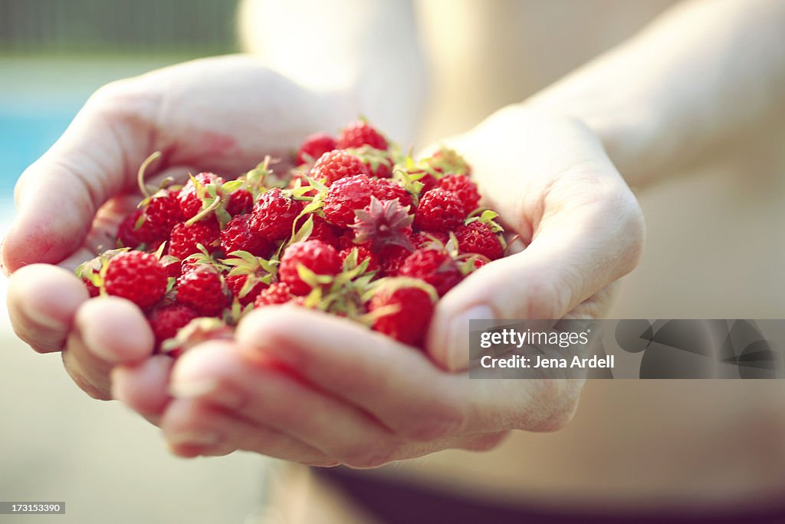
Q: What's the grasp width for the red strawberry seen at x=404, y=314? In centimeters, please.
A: 1.3
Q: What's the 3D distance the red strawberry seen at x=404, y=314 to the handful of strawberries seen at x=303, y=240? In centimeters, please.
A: 4.8
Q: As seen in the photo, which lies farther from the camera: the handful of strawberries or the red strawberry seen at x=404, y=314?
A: handful of strawberries
